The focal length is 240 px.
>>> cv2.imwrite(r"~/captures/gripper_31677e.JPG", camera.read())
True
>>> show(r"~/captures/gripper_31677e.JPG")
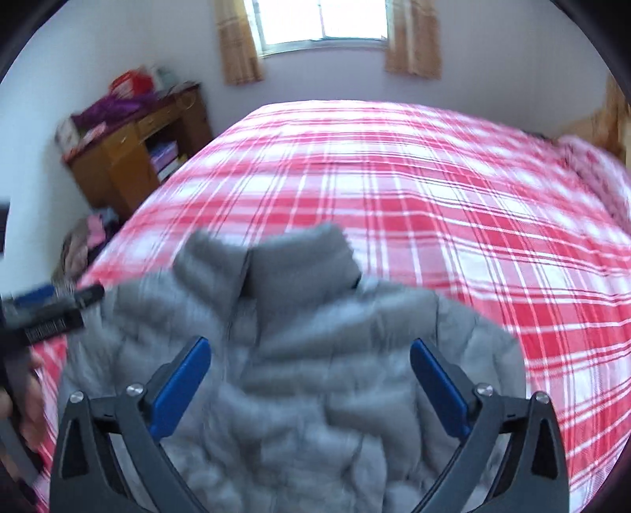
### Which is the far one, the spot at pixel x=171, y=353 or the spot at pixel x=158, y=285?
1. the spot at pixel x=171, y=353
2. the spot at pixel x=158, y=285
2

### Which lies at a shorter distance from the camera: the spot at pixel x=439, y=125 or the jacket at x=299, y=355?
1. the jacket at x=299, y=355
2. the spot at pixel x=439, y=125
1

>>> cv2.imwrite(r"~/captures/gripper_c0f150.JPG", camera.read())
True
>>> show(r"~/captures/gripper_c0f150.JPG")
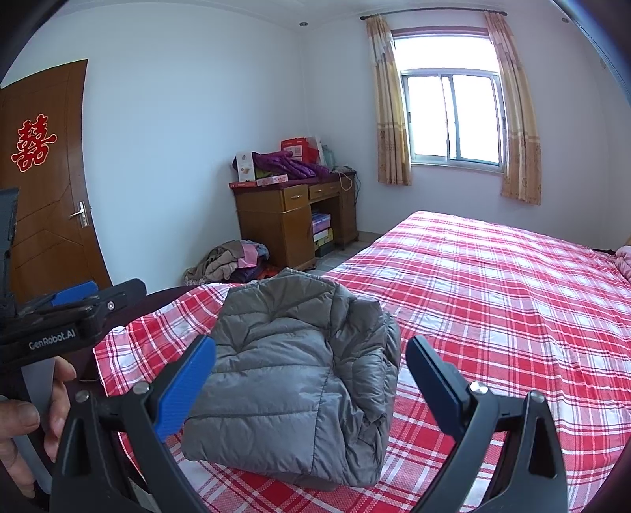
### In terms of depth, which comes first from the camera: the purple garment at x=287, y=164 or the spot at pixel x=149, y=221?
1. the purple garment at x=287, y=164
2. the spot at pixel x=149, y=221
2

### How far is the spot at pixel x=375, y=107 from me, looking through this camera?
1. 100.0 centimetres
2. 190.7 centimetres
2

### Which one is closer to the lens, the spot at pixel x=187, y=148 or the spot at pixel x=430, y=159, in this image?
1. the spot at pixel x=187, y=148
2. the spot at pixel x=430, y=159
1

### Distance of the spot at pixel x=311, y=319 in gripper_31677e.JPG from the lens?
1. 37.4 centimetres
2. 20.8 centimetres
2

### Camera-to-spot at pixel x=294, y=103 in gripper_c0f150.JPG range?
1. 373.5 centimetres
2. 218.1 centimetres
2

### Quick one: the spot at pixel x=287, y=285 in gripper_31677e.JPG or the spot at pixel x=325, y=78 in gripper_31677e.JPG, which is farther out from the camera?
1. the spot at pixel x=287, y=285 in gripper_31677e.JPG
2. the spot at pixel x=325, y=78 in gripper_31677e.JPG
2

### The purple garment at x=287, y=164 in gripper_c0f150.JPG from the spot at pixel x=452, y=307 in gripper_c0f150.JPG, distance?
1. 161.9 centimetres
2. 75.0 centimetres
1

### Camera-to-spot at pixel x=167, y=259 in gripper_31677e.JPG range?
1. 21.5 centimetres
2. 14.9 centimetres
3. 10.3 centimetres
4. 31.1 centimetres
4

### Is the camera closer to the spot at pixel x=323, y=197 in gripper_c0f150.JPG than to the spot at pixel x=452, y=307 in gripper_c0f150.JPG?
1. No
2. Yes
1

